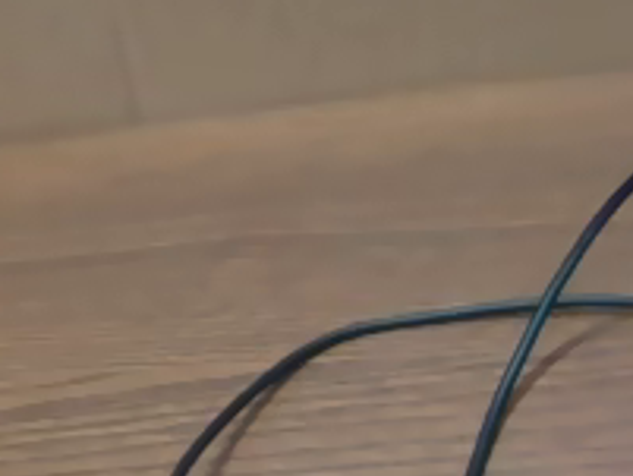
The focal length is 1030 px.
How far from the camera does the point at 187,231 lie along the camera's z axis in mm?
517

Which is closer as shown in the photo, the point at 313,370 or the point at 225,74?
the point at 313,370

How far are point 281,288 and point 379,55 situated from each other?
20.7cm

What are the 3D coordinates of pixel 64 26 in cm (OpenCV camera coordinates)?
(-15.7, -13.2, 61.6)

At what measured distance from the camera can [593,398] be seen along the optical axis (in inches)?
15.14

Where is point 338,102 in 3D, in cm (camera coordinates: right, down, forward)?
(1.1, -8.3, 62.9)

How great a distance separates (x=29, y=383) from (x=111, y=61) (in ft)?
0.864

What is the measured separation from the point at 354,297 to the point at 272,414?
0.254ft

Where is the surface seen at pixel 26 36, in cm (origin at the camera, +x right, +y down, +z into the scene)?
(-18.3, -12.7, 62.0)

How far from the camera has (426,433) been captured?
0.378m

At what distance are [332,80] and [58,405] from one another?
0.292 metres

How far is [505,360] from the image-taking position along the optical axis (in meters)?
0.407

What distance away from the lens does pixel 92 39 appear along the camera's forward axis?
2.032 feet

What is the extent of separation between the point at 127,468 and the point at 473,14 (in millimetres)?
347

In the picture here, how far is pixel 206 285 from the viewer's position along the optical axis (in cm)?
47.5

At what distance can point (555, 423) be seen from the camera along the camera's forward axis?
14.80 inches

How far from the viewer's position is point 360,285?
46.1 centimetres

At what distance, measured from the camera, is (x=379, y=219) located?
1.658 ft

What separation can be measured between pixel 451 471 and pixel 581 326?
0.092m
